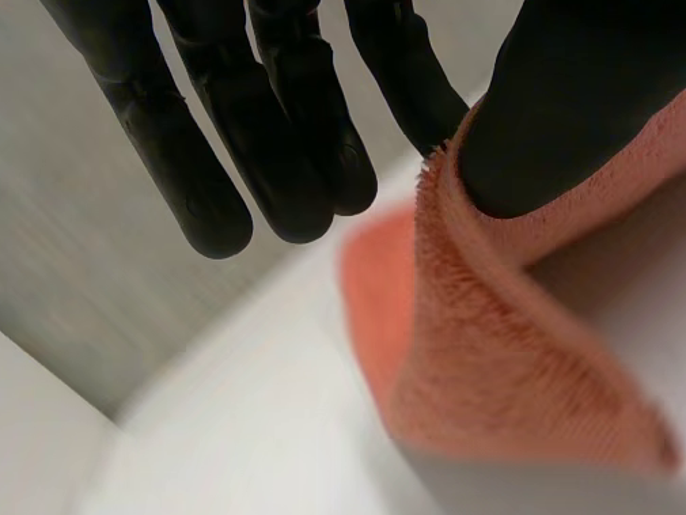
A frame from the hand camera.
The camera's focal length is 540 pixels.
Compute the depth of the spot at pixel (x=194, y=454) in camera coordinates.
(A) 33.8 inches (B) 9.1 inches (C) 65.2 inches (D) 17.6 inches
D
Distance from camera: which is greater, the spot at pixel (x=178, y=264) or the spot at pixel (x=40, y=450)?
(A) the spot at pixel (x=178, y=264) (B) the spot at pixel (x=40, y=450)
A
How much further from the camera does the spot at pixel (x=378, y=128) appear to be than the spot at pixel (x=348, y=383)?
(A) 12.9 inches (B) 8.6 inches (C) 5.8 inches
A
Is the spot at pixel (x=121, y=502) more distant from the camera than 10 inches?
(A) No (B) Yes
B
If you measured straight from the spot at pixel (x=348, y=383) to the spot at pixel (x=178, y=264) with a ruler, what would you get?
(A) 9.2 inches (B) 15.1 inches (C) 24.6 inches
B
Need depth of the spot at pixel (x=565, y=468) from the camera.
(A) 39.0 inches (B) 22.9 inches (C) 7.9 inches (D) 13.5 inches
C
